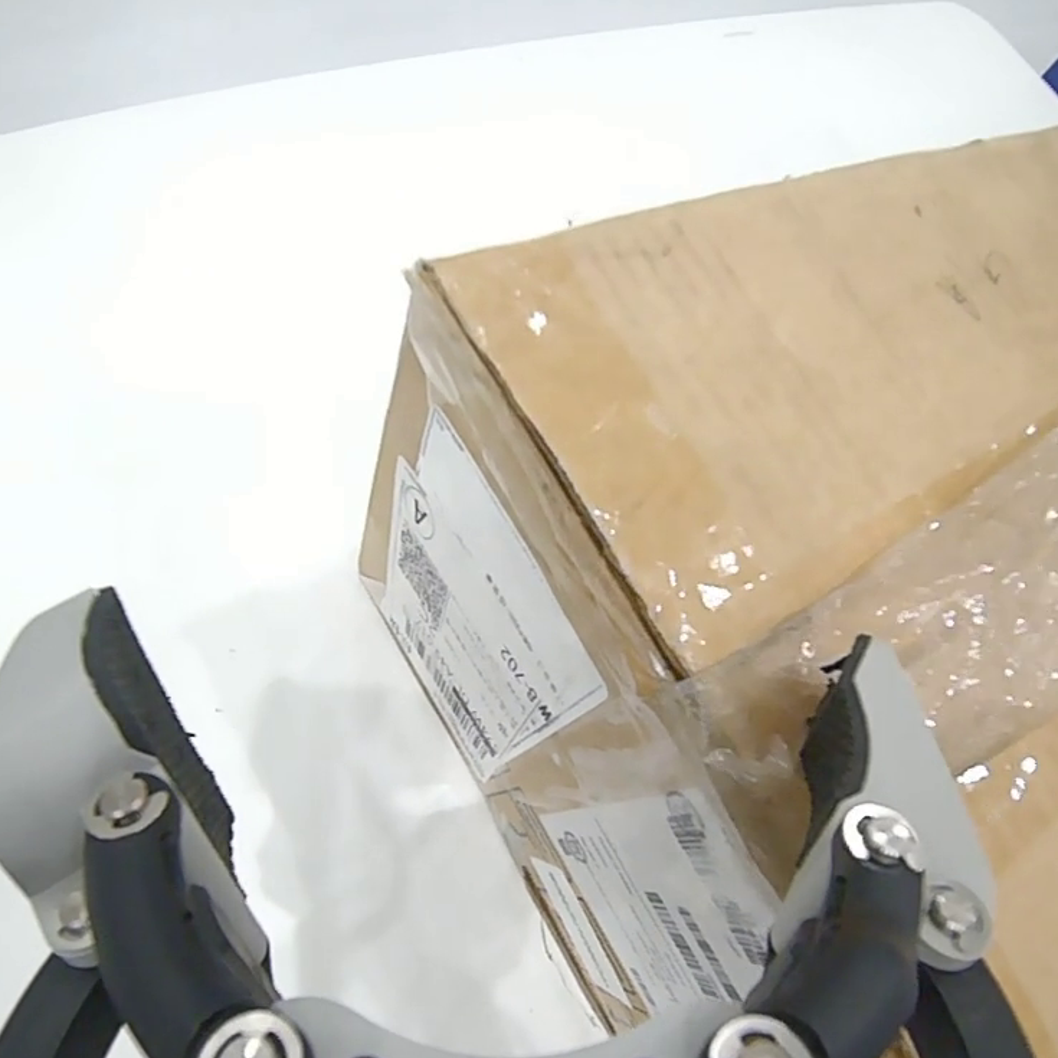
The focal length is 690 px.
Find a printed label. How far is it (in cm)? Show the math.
Location: (474, 612)
Edges: (396, 479), (545, 736)
Span in pixels = √((545 - 396)² + (736 - 479)²) = 297 px
Actual span ≈ 8.1 cm
Depth = focal length × actual span / span in pixels = 690 × 8.1 / 297 = 18.8 cm
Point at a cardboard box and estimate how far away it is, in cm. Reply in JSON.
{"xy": [652, 432], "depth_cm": 13.2}
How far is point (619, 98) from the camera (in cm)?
42.3
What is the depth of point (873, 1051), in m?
0.063
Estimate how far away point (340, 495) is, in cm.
28.9
